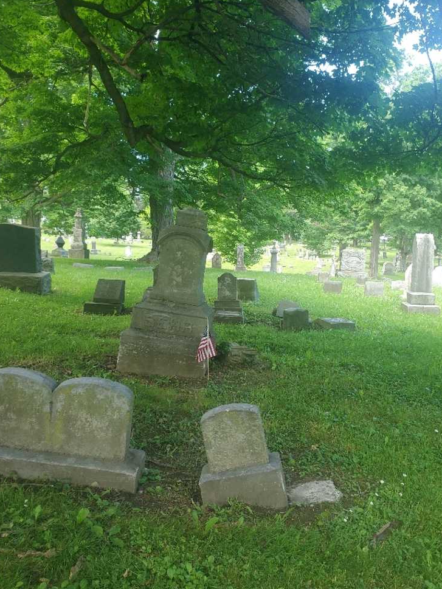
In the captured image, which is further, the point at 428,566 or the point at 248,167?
the point at 248,167

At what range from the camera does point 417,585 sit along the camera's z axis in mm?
3007

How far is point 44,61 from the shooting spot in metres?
10.6

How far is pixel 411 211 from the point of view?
27.4 metres

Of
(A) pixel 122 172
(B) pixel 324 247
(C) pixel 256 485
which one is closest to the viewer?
(C) pixel 256 485

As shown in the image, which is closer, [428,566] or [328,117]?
[428,566]

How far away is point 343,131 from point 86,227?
29.4 meters

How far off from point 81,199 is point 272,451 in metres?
16.8

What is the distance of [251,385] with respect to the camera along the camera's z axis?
22.1ft

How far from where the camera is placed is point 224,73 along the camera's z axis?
20.3ft

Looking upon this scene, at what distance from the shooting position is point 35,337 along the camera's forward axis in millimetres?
8204

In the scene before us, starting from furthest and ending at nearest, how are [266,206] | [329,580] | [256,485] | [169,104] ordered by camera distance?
[266,206], [169,104], [256,485], [329,580]

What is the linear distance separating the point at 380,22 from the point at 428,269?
955 centimetres

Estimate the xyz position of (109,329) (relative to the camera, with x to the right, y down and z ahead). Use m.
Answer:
(-2.27, 0.71, 9.37)

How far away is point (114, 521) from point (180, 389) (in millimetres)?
3188

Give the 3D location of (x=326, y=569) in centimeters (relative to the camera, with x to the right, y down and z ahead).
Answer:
(72, 189, 309)

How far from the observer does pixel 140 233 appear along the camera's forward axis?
67410 mm

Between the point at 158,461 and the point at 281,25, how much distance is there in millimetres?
6151

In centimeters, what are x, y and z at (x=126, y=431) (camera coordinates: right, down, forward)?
(-82, 119, 398)

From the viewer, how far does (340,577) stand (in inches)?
119

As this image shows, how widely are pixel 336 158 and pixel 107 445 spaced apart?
6.15m

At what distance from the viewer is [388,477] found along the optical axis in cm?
433

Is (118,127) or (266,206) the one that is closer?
(118,127)
